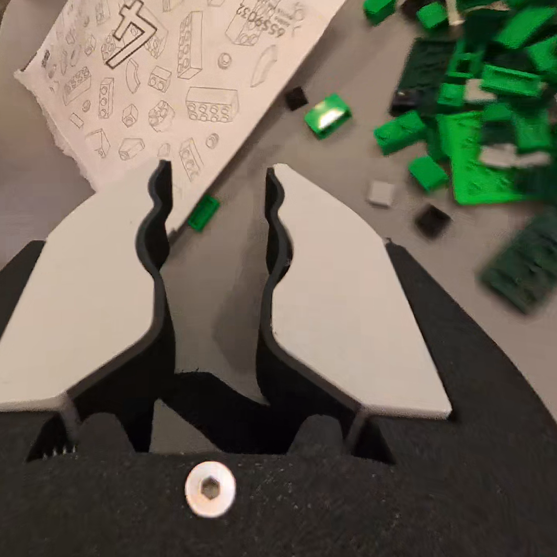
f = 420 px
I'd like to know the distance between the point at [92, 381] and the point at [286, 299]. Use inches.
1.4

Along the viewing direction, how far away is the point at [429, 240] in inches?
6.0

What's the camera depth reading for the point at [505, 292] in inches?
5.5

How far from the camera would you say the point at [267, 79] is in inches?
6.6

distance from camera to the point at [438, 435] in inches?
2.7

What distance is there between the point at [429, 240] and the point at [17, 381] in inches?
5.2

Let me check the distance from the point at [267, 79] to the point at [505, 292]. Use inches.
4.6

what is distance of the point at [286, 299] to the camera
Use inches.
3.2

